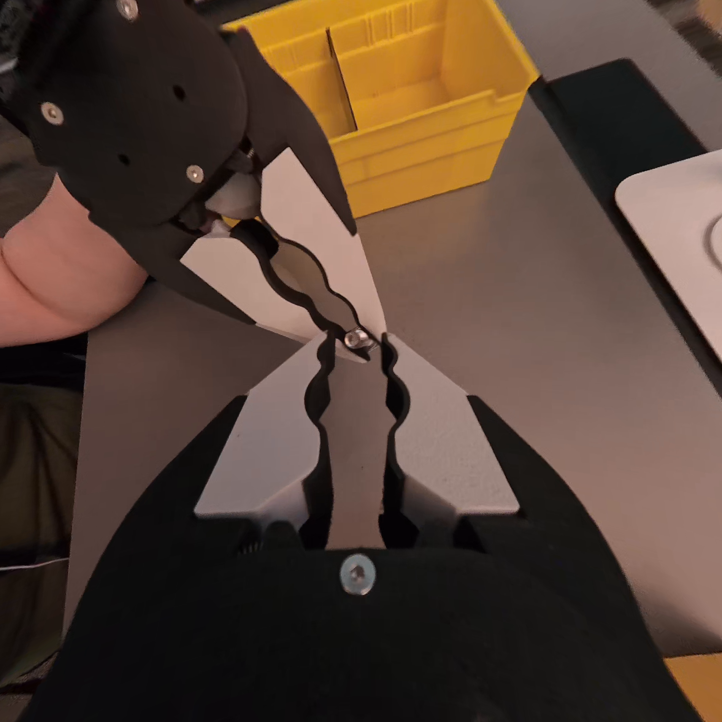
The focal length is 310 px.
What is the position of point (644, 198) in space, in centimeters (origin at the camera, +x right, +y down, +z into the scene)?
(27.8, -15.9, 29.9)

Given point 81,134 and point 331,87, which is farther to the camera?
point 331,87

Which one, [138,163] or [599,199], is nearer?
[138,163]

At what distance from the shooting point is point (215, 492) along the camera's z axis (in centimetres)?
6.7

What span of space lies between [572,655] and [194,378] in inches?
13.61

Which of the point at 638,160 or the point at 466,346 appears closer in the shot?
the point at 466,346

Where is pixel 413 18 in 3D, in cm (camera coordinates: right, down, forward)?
(5.9, -38.4, 34.2)

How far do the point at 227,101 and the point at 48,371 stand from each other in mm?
685

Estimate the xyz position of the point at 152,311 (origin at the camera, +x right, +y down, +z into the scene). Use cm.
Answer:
(-24.2, -5.7, 35.5)

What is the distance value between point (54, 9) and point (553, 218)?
36.5 cm

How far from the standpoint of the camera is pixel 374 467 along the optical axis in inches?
10.52

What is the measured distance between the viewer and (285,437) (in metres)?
0.080

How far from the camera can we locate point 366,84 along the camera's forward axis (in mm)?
388

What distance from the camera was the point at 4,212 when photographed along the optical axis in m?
1.599

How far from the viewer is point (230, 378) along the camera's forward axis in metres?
0.314

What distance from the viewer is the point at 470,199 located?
335 millimetres

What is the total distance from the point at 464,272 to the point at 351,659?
0.316 metres

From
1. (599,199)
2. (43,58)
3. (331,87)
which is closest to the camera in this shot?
(43,58)

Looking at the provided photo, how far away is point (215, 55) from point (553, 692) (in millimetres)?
167

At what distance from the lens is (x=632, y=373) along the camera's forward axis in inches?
10.14

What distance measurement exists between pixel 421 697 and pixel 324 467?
0.042 m

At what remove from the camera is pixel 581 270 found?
0.291m

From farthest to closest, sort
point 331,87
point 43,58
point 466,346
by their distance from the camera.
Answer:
point 331,87, point 466,346, point 43,58
